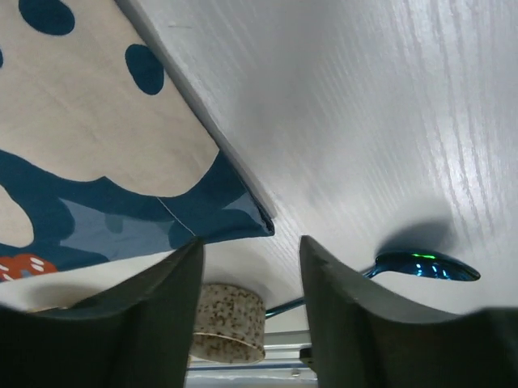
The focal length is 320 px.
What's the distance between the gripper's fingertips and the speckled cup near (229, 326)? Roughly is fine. 10 cm
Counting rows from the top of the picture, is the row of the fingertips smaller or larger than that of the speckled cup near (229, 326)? smaller
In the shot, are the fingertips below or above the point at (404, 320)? above
